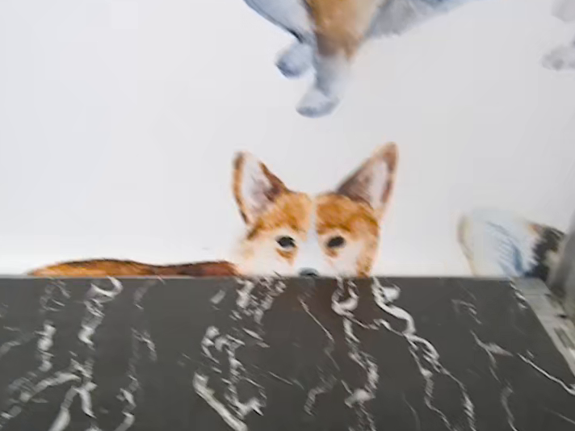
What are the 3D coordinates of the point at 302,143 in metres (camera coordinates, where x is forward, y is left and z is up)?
(0.491, -0.009, 0.054)

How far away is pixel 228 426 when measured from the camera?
0.353 meters

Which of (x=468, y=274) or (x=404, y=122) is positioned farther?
(x=468, y=274)

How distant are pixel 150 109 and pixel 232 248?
0.142 metres

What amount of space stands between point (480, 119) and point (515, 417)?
0.230 m

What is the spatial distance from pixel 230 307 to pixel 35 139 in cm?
22.1

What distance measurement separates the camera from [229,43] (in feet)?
1.490

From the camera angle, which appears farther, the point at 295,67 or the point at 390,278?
the point at 390,278

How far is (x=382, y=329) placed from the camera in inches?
17.62

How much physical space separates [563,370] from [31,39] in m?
0.475

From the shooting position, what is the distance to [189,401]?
0.369 meters

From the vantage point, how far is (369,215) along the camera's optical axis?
1.717 ft

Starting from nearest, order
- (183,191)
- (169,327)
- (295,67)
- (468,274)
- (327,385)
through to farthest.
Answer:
(327,385), (169,327), (295,67), (183,191), (468,274)

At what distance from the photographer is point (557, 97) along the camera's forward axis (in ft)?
1.598

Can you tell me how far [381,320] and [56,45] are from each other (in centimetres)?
33.8

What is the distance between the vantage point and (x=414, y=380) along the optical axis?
40.2cm

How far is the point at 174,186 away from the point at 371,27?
202mm

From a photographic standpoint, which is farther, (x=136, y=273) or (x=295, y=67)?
(x=136, y=273)

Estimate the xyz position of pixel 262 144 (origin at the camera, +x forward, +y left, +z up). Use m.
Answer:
(0.489, 0.026, 0.053)

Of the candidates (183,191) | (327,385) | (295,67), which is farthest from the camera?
(183,191)

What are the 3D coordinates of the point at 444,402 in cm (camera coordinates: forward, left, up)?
(38.5, -10.9, -12.5)

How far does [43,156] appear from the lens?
478mm

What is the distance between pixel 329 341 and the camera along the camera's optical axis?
1.416ft
